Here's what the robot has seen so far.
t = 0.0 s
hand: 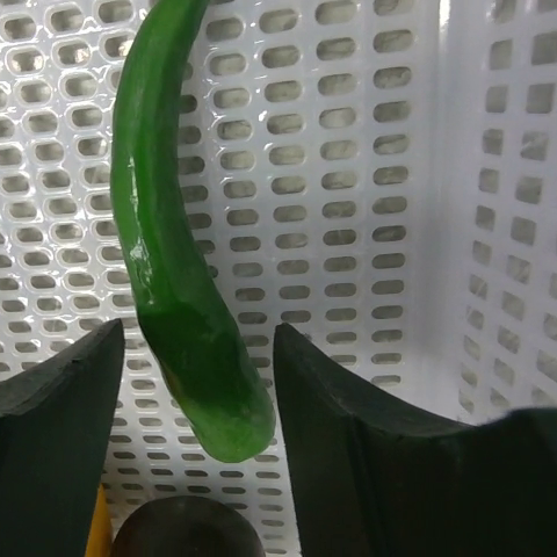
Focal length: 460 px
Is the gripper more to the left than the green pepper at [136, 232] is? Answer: Nope.
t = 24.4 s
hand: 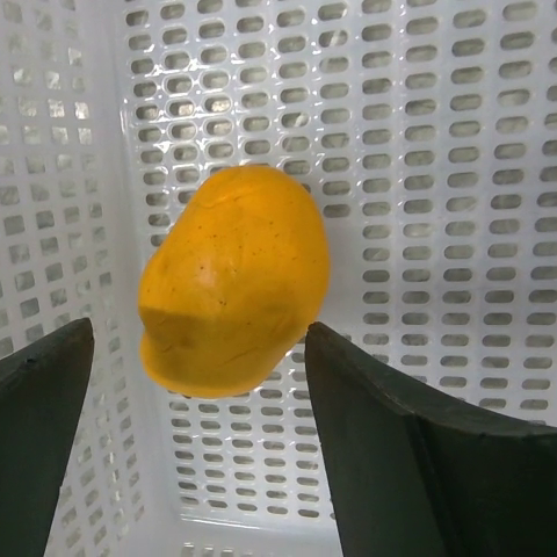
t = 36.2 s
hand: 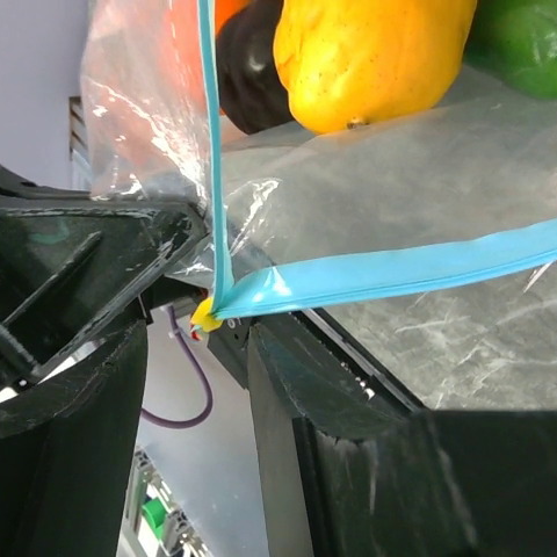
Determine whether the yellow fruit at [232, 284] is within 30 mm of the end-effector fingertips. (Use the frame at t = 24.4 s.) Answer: Yep.
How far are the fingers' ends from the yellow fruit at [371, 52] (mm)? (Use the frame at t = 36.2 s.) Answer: 99 mm.
